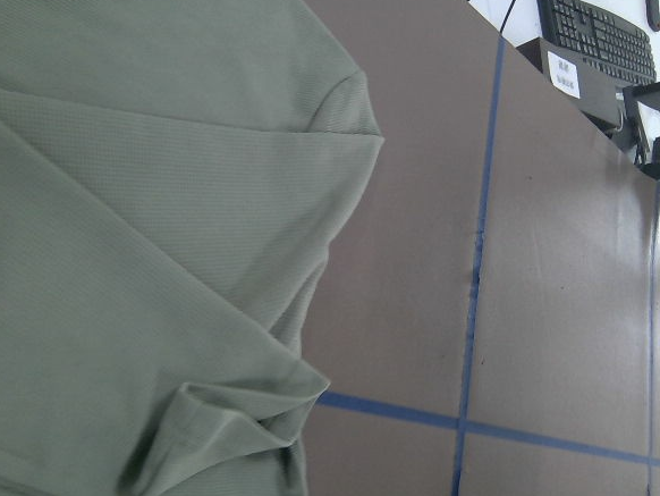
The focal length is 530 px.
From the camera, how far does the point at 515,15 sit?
767mm

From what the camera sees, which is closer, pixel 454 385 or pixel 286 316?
pixel 286 316

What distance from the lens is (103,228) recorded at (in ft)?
0.894

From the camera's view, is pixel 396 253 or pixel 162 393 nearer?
pixel 162 393

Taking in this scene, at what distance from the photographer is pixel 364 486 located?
365 millimetres

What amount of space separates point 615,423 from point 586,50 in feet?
2.017

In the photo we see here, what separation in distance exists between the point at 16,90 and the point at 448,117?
346 mm

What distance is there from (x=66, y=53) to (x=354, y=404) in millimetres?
276

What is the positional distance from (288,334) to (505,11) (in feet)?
2.077

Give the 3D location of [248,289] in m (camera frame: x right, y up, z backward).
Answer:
(-0.048, -0.025, -0.313)

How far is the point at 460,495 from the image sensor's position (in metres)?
0.427

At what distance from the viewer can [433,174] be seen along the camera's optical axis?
1.502 ft

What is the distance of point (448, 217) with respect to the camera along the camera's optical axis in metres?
0.463

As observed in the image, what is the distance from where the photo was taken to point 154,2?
31.0 centimetres

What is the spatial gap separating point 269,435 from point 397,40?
333 mm

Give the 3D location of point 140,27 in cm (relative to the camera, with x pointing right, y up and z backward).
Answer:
(-10.8, 12.5, -30.2)

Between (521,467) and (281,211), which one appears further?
(521,467)

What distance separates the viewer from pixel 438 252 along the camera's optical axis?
1.473 feet

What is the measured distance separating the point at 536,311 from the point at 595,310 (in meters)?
0.136

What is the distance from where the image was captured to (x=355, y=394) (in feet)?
1.215

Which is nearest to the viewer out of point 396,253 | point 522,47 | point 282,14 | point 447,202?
point 282,14

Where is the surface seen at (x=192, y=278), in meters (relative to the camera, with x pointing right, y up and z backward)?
(-0.078, -0.017, -0.297)

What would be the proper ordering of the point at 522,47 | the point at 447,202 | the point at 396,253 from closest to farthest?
1. the point at 396,253
2. the point at 447,202
3. the point at 522,47
